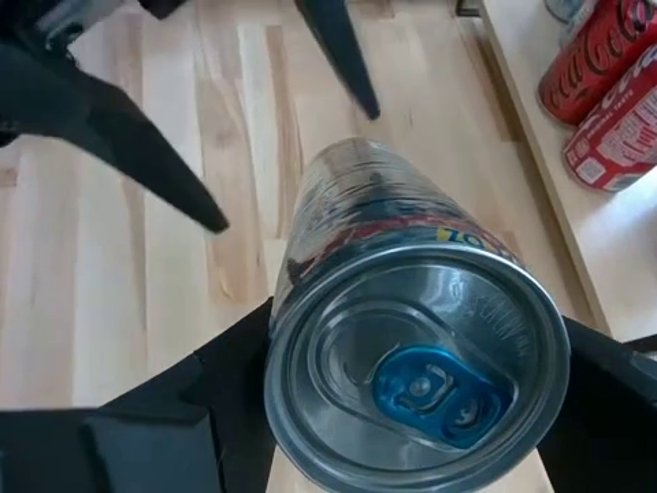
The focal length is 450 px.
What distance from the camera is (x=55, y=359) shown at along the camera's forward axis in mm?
312

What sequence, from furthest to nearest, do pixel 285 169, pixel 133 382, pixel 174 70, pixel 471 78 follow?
pixel 471 78
pixel 174 70
pixel 285 169
pixel 133 382

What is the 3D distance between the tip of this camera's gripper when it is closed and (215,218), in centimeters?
7.8

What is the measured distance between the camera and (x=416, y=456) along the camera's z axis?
0.077 metres

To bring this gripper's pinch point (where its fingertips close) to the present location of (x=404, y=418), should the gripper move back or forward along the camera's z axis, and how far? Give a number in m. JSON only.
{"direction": "back", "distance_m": 0.033}

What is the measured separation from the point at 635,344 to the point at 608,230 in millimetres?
103

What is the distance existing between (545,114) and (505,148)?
5.1cm

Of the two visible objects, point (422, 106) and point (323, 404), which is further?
point (422, 106)

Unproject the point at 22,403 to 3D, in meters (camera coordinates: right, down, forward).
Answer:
(-0.194, 0.100, 0.300)

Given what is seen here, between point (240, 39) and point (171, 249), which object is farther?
point (240, 39)

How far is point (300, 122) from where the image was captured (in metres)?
0.412

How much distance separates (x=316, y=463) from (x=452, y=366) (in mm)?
28

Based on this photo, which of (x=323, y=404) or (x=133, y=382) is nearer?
(x=323, y=404)

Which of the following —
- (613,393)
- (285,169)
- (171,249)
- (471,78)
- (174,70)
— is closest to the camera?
(613,393)

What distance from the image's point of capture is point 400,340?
0.073 meters

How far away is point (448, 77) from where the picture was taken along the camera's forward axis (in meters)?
0.456

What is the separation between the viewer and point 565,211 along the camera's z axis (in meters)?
0.351

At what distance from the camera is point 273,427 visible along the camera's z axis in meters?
0.074

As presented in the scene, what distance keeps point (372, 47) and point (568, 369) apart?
1.482 feet

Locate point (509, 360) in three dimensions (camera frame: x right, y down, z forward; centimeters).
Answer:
(3.1, 1.9, 7.3)

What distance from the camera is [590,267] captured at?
333 millimetres

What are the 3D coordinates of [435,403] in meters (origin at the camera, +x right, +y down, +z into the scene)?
(0.018, 0.026, 0.074)

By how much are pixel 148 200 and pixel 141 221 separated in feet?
0.061

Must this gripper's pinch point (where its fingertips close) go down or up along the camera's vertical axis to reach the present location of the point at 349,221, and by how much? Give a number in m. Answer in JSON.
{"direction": "up", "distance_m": 0.022}

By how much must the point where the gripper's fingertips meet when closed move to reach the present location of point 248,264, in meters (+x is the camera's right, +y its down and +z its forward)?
(-0.081, -0.003, 0.244)

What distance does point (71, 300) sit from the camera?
0.329 m
